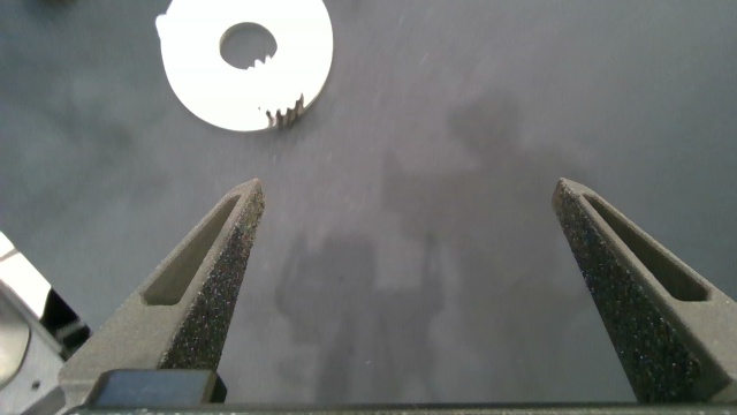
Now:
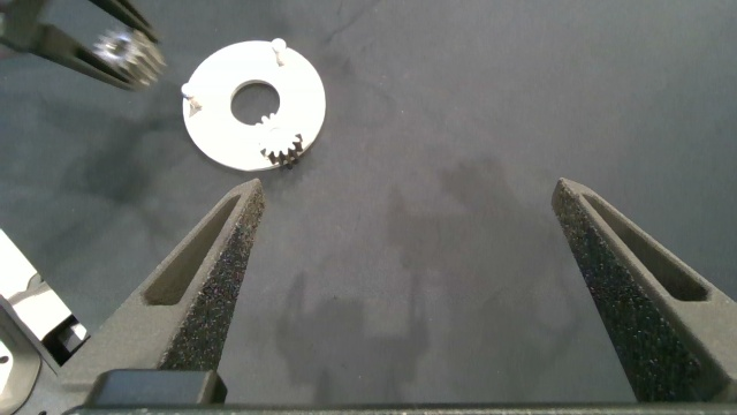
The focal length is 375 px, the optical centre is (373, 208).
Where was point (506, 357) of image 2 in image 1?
[529, 345]
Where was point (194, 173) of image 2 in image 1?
[179, 131]
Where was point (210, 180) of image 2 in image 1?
[197, 140]
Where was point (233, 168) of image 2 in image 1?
[224, 129]
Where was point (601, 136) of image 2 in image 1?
[660, 94]
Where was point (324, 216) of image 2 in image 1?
[330, 184]
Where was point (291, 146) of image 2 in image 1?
[291, 106]
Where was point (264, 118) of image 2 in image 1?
[257, 61]
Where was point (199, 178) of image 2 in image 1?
[186, 137]
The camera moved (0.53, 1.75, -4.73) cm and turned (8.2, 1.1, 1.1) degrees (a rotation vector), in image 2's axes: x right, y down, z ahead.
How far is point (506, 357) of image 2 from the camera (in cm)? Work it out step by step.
Match in image 1: (529, 345)
Lens distortion: small
Without the rotation = (529, 345) rotated by (-8.2, -1.1, -1.1) degrees = (534, 405)
Shift in y = 405 - 357 = 48 px
Pixels from centre = 405 - 208 = 197 px
Depth = (focal length · move down - pixels from centre · move ahead) / shift = (375 · 1.75 - 197 · (-4.73)) / 48 = (656.25 - (-931.81)) / 48 = 1588.06 / 48 = 33.1 cm
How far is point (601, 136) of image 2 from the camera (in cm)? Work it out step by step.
Match in image 1: (660, 94)
Lens distortion: small
Without the rotation = (660, 94) rotated by (-8.2, -1.1, -1.1) degrees = (638, 147)
Shift in x = 638 - 601 = 37 px
Pixels from centre = 638 - 373 = 265 px
Depth = (focal length · move right - pixels from centre · move ahead) / shift = (375 · 0.53 - 265 · (-4.73)) / 37 = (198.75 - (-1253.45)) / 37 = 1452.2 / 37 = 39.2 cm
